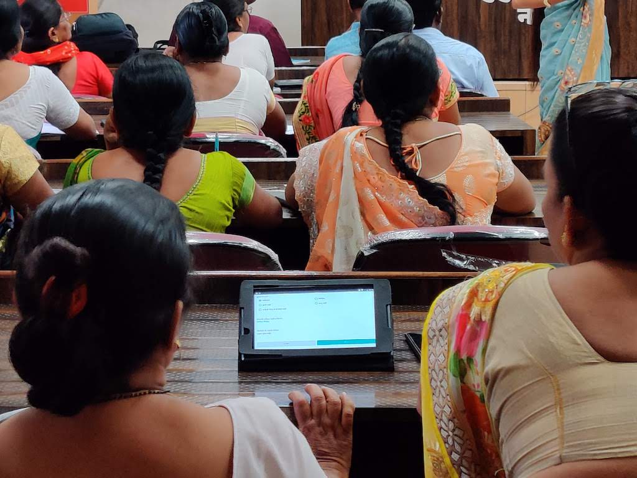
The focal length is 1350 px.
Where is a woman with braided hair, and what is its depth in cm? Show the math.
Pixel: (400, 163)
Edge pixels: (303, 216), (477, 125)
Size in the image = √((477 - 303)² + (216 - 125)²) = 196 px
Actual size ≈ 41.6 cm
Distance from the camera = focal length × actual size / size in the image = 1350 × 41.6 / 196 = 286.5 cm
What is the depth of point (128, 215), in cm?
173.3
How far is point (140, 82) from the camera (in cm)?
274.8
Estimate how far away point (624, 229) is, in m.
1.807
